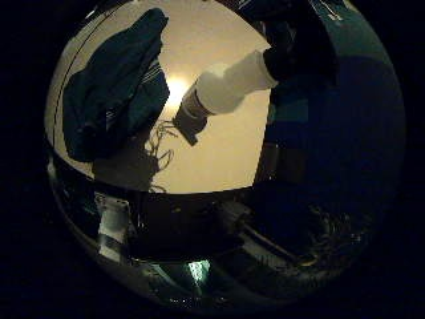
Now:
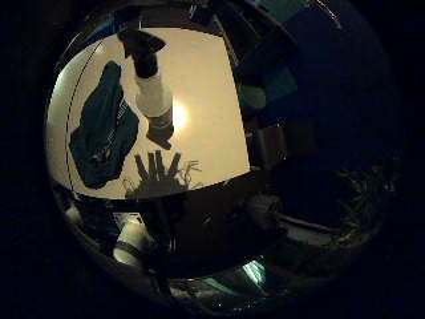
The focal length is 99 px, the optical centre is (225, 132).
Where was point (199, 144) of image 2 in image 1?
[224, 148]
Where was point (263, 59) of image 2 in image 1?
[291, 81]
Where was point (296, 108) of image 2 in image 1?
[299, 137]
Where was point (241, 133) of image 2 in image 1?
[259, 147]
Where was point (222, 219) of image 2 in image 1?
[191, 213]
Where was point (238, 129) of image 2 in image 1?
[258, 143]
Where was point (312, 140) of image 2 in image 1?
[301, 171]
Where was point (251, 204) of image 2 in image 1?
[223, 207]
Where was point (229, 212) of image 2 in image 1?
[200, 207]
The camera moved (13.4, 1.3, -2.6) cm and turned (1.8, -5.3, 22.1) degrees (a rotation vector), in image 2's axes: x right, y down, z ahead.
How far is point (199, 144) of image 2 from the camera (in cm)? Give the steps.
Same point in image 1: (224, 148)
Lens distortion: small
Corrected for the turn = (224, 148) rotated by (-1.8, 5.3, -22.1) degrees = (240, 149)
Parallax in x = 240 − 199 = 41 px
Pixels from centre = 240 − 225 = 15 px
Depth = (focal length × move right − pixels from centre × move ahead) / parallax = (99 × 13.4 − 15 × (-2.6)) / 41 = (1326.6 − (-39)) / 41 = 1365.6 / 41 = 33.3 cm
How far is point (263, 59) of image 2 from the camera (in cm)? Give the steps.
Same point in image 1: (291, 81)
Lens distortion: too large to triangulate
Estimated depth ≈ 91.2 cm
